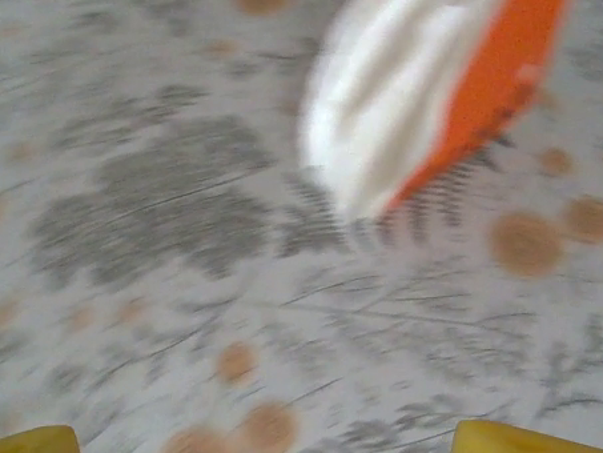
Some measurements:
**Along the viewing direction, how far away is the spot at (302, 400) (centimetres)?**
27.1 centimetres.

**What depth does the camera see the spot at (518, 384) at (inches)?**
10.9 inches.

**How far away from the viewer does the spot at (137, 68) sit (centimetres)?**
34.3 centimetres.

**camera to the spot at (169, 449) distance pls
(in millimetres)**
260 millimetres.

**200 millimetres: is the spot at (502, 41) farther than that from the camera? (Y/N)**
Y.

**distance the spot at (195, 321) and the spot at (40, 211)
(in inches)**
4.7 inches.

